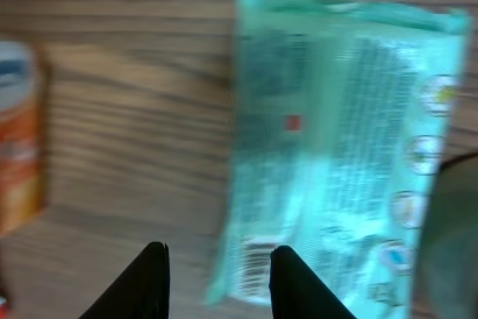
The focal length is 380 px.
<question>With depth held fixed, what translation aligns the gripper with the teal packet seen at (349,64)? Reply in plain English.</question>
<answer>In the plane at right angles to the fingers, the tool must move to align with the teal packet by 4.0 centimeters to the right and 3.9 centimeters up.</answer>
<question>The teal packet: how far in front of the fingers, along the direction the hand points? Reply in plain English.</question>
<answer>Looking down the gripper's axis, the fingertips are behind the teal packet by 4.5 centimeters.</answer>
